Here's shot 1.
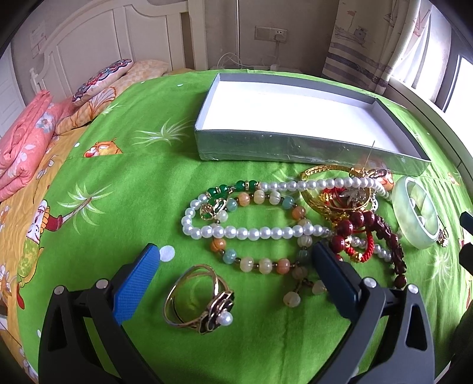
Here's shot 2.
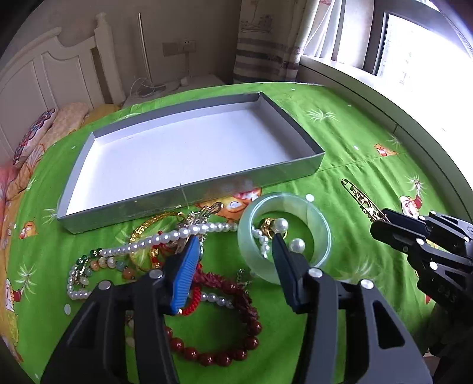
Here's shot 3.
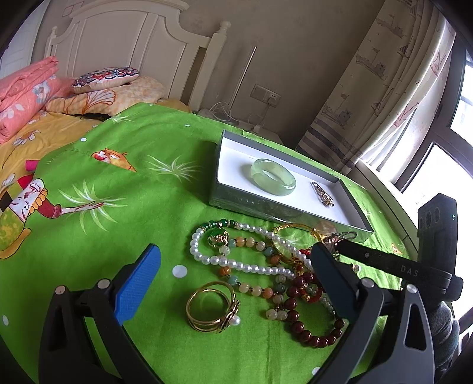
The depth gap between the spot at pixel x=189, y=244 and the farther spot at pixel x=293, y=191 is 12.2 cm.
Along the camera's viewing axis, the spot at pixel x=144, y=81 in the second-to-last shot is 73.2 cm out.
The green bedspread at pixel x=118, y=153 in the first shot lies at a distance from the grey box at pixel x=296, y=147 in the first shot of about 18.7 cm.
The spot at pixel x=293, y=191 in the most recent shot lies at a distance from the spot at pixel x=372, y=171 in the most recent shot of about 55.9 cm.
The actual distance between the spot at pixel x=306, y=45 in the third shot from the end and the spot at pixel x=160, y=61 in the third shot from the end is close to 82.5 cm.
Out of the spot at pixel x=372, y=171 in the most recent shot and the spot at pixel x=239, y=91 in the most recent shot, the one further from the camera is the spot at pixel x=239, y=91 in the most recent shot.
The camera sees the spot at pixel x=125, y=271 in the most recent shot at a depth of 7.4 cm.
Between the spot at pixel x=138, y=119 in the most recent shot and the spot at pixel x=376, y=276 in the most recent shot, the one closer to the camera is the spot at pixel x=376, y=276 in the most recent shot.
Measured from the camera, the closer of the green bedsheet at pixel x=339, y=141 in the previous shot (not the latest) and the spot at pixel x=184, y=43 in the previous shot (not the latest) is the green bedsheet at pixel x=339, y=141 in the previous shot (not the latest).
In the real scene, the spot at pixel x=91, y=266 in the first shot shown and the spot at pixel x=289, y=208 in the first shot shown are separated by 16.3 cm, point to point.
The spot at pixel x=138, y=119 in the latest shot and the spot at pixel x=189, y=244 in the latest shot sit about 28.1 cm from each other.
